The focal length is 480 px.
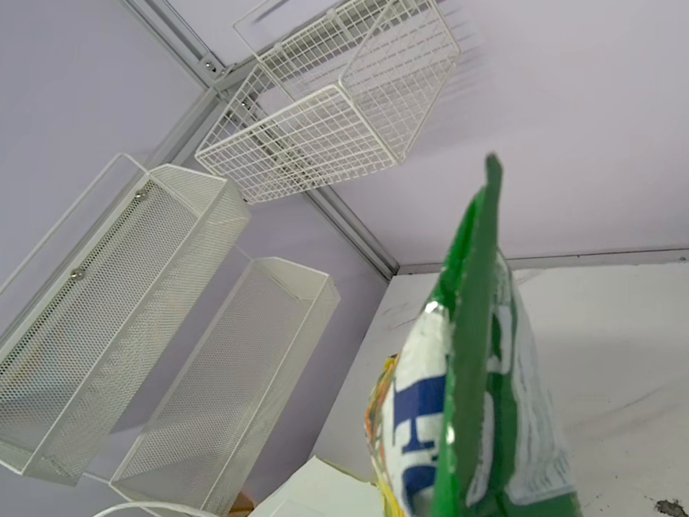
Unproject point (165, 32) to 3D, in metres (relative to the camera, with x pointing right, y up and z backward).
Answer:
(-0.220, 0.267, -0.707)

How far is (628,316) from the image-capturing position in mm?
522

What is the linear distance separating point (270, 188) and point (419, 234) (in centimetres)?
31.4

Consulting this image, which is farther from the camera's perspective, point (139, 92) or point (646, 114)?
point (139, 92)

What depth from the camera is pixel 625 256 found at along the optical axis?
57.9cm

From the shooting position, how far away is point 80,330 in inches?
24.26

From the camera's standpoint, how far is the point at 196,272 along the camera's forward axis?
577mm

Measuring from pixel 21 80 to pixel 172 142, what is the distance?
0.505 feet

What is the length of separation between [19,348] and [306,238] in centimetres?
40.3

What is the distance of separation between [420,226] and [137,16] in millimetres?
456

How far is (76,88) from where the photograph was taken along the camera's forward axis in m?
0.656

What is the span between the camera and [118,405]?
1.736 feet

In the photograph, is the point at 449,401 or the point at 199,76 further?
the point at 199,76

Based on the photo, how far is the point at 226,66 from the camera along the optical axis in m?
0.737

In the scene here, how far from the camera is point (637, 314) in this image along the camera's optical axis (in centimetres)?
51.5

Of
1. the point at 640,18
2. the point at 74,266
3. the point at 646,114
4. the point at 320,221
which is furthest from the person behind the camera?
the point at 320,221

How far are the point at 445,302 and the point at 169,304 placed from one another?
502mm

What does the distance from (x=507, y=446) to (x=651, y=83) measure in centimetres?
46.2

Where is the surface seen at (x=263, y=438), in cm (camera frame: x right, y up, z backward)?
(-9.7, -21.2, -62.3)

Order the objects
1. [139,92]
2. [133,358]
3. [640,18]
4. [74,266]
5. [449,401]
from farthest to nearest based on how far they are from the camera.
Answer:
[139,92] > [74,266] > [133,358] > [640,18] > [449,401]

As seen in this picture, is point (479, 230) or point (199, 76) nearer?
point (479, 230)

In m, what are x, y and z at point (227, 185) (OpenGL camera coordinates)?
(-0.122, 0.073, -0.583)

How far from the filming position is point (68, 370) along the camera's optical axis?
606mm
